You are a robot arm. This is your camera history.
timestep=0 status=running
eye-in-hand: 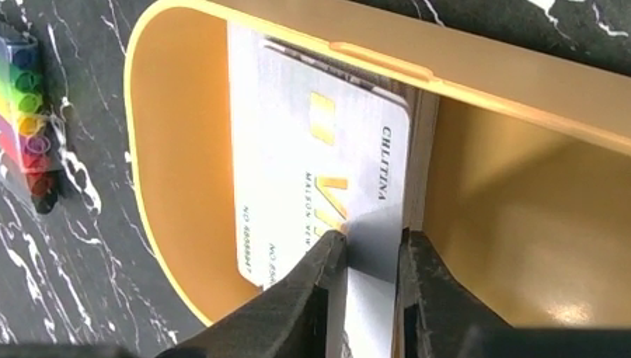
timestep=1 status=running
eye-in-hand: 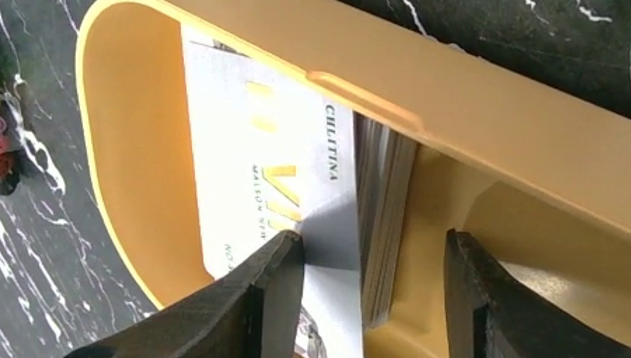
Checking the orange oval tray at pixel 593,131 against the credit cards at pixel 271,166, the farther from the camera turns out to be the credit cards.
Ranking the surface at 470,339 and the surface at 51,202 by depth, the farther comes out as the surface at 51,202.
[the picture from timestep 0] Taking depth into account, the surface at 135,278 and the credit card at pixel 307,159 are 21.5 centimeters apart.
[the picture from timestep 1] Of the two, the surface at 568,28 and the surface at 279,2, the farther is the surface at 279,2.
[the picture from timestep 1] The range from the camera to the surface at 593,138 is 9.8 centimeters.
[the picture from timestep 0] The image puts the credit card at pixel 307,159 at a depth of 15.5 centimeters.
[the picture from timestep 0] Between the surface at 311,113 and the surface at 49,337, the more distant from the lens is the surface at 49,337.
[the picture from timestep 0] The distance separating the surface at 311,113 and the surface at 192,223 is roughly 7.5 centimeters.
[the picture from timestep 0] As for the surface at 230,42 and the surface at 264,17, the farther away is the surface at 230,42.
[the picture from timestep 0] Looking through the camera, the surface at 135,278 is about 34.0 centimeters away.
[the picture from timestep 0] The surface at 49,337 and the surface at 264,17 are 43.0 centimeters apart.
